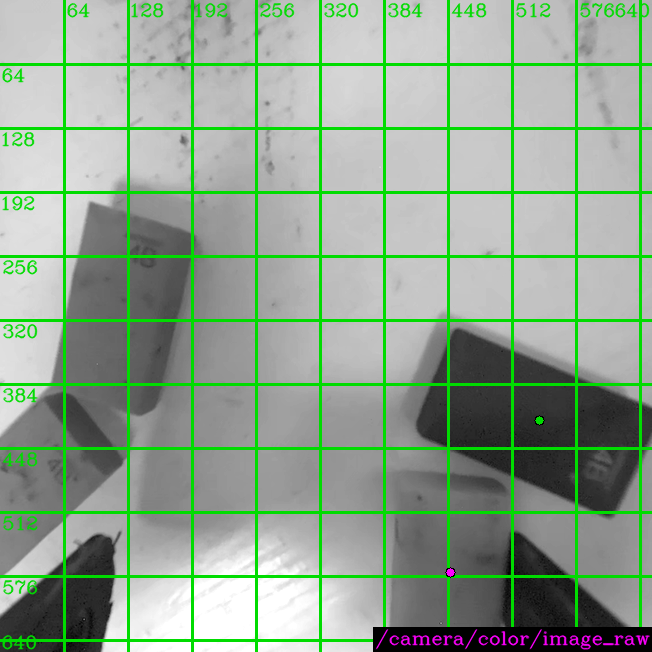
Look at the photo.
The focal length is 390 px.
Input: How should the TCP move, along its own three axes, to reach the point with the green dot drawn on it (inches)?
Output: 2.0 inches to the right, 1.3 inches up, 0.3 inches forward.
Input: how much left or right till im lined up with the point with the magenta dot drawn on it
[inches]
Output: 1.3 inches to the right.
